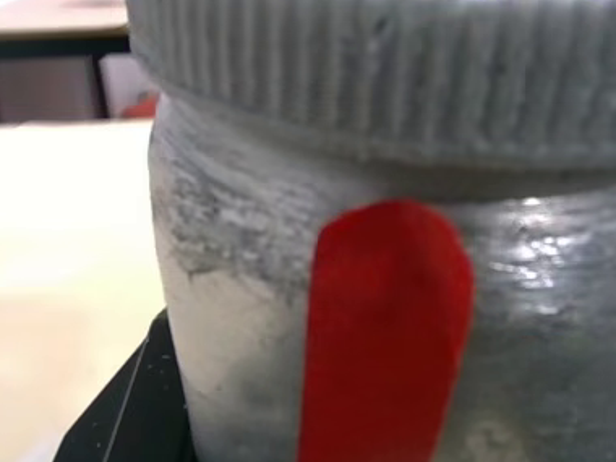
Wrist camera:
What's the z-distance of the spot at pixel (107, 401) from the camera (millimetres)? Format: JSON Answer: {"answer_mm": 67}
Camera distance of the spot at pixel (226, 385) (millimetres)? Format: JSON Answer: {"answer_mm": 54}
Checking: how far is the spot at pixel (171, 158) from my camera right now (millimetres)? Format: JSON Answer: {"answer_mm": 58}
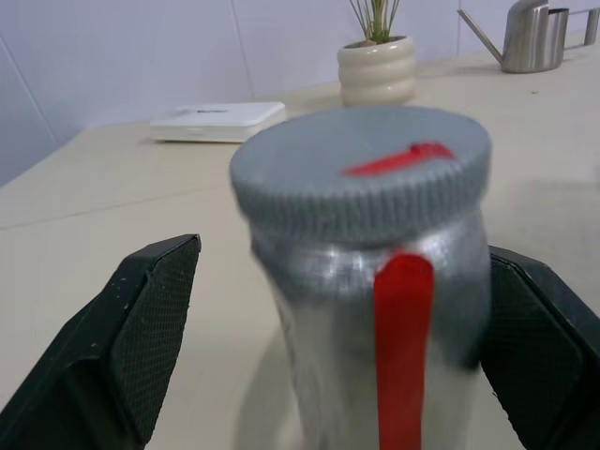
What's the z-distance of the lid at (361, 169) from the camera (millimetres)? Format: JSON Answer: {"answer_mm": 62}
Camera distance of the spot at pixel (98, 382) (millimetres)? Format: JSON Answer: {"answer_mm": 58}
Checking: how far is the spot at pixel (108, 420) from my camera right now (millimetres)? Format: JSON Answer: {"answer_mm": 61}
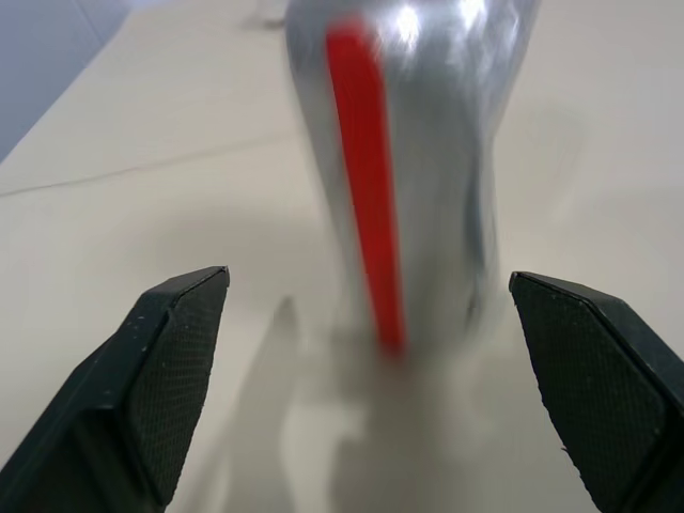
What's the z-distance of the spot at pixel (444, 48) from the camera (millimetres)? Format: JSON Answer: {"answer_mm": 68}
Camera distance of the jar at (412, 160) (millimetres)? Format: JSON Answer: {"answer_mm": 86}
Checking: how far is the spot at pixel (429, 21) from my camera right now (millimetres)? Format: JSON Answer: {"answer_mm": 67}
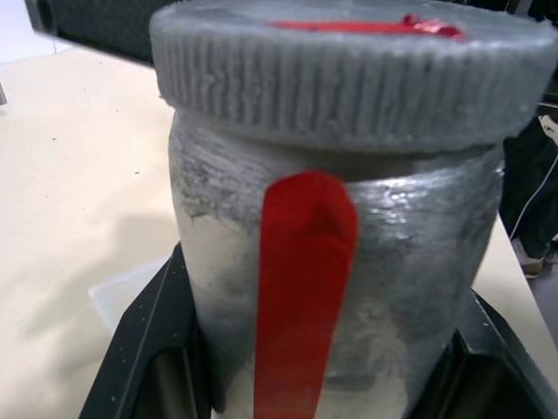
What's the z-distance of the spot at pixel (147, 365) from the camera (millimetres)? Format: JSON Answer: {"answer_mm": 55}
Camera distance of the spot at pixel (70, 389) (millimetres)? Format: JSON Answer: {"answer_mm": 182}
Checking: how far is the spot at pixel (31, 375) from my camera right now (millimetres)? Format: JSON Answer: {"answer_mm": 184}
